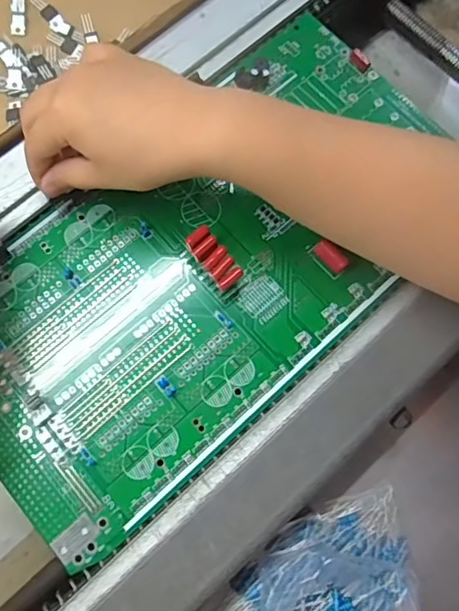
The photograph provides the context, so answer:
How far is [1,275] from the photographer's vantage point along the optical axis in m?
0.33

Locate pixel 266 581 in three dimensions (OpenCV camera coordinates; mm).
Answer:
(20, 166, 327)

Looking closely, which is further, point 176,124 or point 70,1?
point 70,1

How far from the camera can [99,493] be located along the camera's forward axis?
0.985 ft

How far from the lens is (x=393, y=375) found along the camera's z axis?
1.055ft

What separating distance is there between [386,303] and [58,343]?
0.668 ft

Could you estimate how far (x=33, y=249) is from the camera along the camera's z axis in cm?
33.1

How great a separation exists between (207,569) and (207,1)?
0.37m

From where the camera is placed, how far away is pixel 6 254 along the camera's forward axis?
0.33m

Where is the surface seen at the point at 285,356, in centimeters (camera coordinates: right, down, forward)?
(3.2, 3.0, 32.7)

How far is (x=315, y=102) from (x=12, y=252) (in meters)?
0.23

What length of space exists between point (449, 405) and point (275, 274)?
0.573 feet

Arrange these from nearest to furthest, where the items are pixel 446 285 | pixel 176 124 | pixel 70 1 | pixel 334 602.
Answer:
pixel 176 124 → pixel 446 285 → pixel 334 602 → pixel 70 1

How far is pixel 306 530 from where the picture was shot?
342 millimetres

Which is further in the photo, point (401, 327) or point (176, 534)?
point (401, 327)

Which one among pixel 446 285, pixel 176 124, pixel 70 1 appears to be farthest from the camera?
pixel 70 1

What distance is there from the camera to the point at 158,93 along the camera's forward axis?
0.26 meters

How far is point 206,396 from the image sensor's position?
318mm

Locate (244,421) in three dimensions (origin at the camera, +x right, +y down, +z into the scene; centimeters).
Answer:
(0.7, 6.9, 31.8)

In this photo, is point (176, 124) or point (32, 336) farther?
point (32, 336)

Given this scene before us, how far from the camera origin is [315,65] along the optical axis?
0.38 meters

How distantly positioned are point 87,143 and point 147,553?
222 millimetres

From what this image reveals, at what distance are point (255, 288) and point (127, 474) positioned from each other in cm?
13.6
